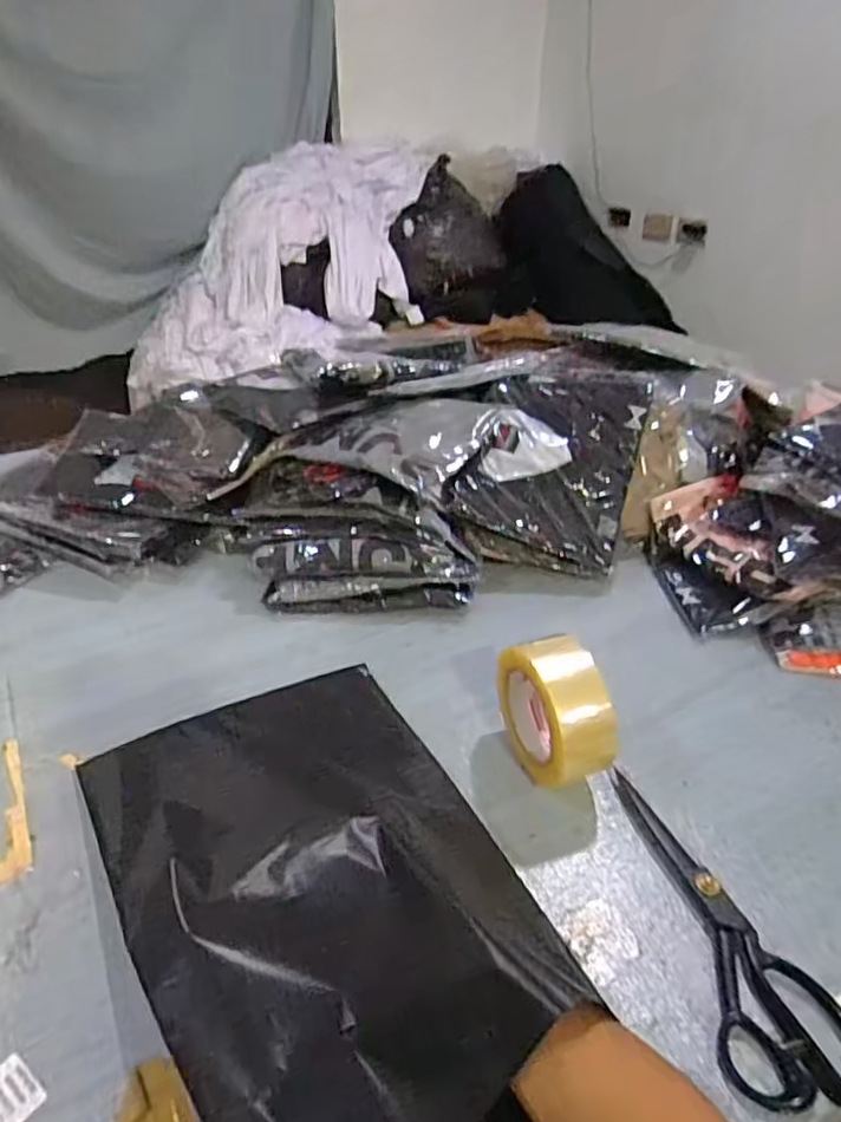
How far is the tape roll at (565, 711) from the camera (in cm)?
58.5
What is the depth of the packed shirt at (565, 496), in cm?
85.6
